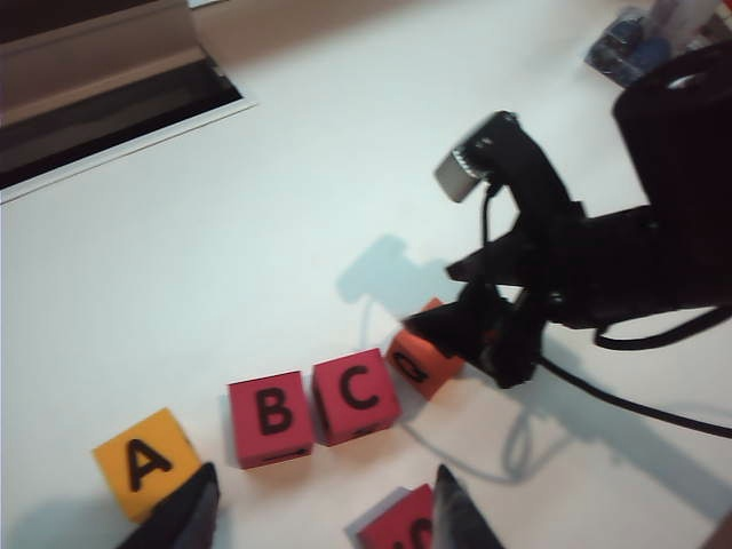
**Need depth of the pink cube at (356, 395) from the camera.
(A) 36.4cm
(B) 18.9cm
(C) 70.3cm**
A

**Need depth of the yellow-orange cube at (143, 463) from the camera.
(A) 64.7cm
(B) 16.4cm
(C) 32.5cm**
C

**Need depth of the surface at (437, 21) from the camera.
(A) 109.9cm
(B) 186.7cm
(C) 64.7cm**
C

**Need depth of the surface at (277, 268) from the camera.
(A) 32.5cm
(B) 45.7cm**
B

